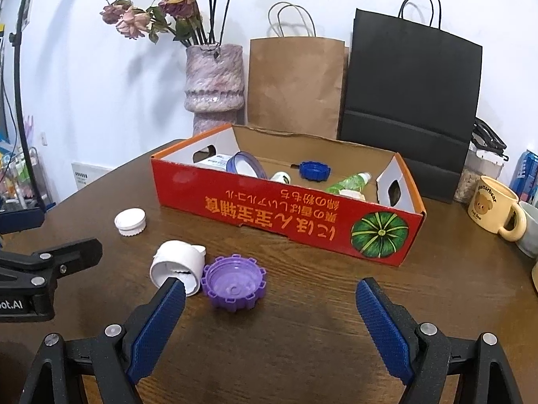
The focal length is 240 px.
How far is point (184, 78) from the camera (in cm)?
55.1
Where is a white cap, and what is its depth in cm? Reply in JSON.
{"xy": [130, 223], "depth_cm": 25.2}
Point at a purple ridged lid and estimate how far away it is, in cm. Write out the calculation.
Pixel: (233, 282)
Edge pixels: (201, 281), (265, 284)
Apparent size = √((265 − 201)² + (284 − 281)²) = 64 px
True size ≈ 5.2 cm
Depth = focal length × true size / apparent size = 240 × 5.2 / 64 = 19.5 cm
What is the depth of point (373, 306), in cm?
9.0
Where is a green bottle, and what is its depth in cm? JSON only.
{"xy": [357, 181], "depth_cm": 35.0}
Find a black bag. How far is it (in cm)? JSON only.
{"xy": [412, 93], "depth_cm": 33.2}
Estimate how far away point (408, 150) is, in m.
0.378
